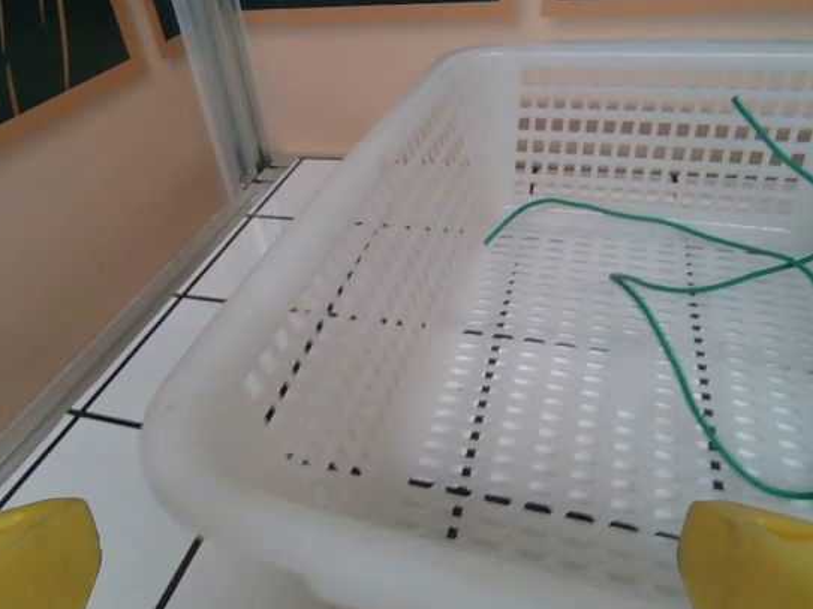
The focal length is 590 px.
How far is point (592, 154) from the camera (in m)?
0.376
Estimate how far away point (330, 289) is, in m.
0.232
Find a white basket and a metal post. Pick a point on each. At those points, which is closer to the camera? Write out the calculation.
White basket: pixel (354, 548), depth ≈ 11.9 cm
Metal post: pixel (211, 56), depth ≈ 50.0 cm
Comparison: 11.9 < 50.0
Closer: white basket
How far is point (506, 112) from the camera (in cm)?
37.8
